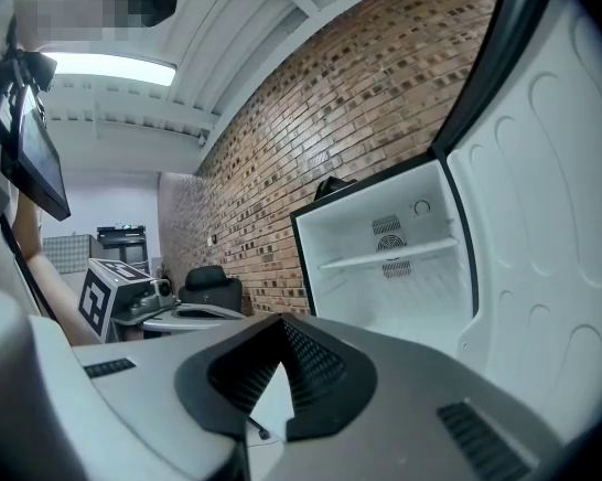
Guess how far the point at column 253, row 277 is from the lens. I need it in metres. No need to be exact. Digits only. 1.22
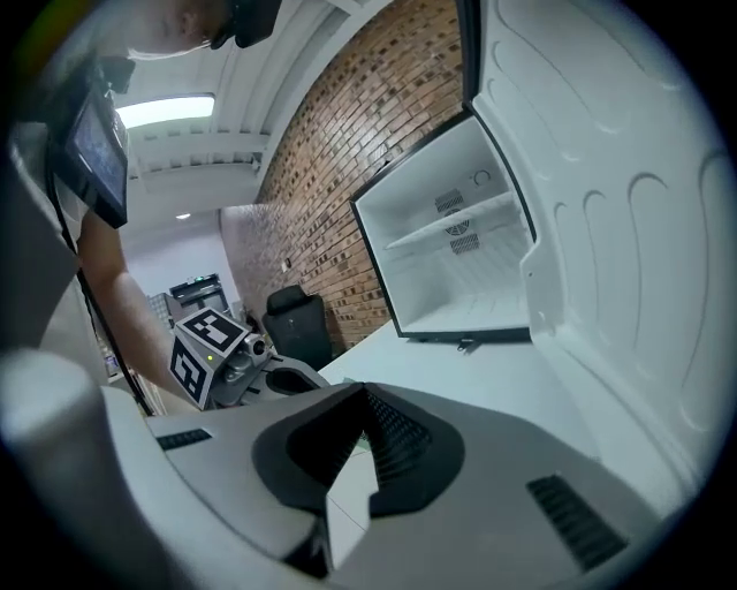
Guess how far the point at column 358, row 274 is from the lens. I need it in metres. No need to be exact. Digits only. 1.05
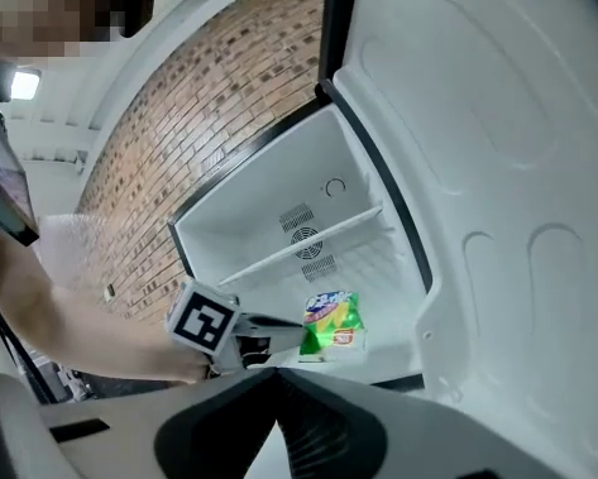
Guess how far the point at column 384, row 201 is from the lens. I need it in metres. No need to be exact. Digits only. 0.24
